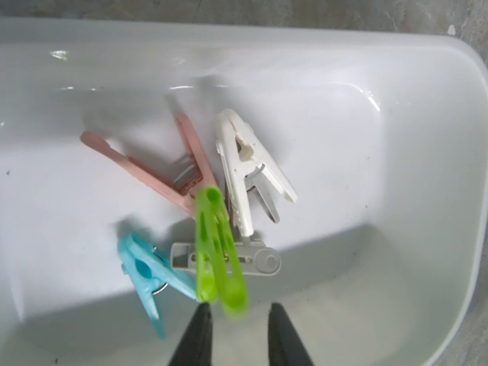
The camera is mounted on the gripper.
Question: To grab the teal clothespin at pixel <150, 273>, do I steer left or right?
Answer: left

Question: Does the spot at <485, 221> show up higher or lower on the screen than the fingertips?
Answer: higher

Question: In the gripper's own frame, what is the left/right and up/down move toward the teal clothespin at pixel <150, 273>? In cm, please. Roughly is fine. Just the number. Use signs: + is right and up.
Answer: (-5, -4)

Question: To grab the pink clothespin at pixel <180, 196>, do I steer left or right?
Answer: left

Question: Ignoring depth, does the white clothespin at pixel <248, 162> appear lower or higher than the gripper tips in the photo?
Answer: higher

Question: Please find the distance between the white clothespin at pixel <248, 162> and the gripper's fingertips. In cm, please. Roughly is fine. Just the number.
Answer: 7

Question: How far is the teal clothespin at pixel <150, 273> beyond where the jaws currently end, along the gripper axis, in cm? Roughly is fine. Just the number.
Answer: 5

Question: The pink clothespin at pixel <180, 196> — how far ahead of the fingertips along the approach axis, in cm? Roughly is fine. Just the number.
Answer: 6

